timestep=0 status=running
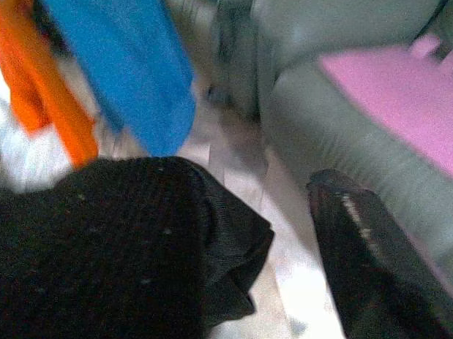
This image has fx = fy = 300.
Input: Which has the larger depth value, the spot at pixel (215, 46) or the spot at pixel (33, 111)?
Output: The spot at pixel (215, 46)
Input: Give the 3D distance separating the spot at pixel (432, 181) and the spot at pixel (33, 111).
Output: 0.878 metres
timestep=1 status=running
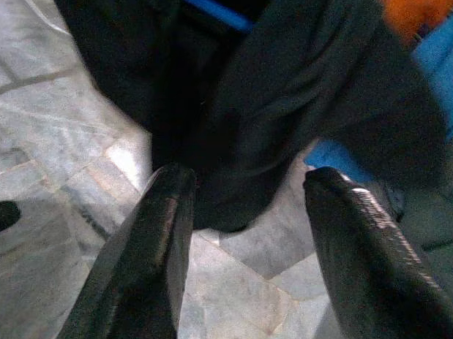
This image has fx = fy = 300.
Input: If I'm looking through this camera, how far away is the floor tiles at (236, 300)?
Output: 0.801 metres
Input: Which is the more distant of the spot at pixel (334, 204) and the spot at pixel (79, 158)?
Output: The spot at pixel (79, 158)
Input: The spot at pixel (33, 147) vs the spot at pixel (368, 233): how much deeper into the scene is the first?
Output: 0.694 metres
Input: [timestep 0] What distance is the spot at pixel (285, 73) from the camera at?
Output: 0.742 metres
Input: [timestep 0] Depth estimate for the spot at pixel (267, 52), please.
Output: 0.782 metres
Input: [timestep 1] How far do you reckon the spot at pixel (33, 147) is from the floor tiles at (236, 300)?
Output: 0.665 metres
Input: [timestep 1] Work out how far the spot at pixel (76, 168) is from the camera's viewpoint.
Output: 0.776 metres
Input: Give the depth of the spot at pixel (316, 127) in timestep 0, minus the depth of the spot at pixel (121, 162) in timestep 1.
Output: -0.166 metres
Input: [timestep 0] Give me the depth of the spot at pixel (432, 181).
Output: 0.509 metres
